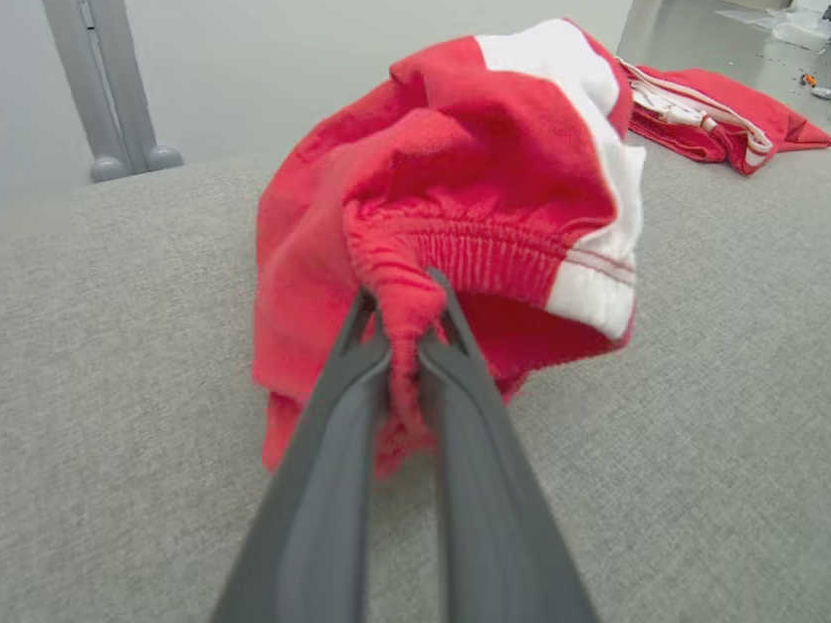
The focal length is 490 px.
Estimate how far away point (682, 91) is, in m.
0.404
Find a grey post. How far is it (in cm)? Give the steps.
Position in the image: (95, 44)
Opposite edges: (58, 52), (130, 30)
Apparent size = sqrt((130 - 58)^2 + (52 - 30)^2) = 75 px
True size ≈ 7.8 cm
Distance from the camera = focal length * true size / apparent size = 490 * 7.8 / 75 = 51.0 cm
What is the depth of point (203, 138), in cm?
64.5
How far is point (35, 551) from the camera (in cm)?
13.5
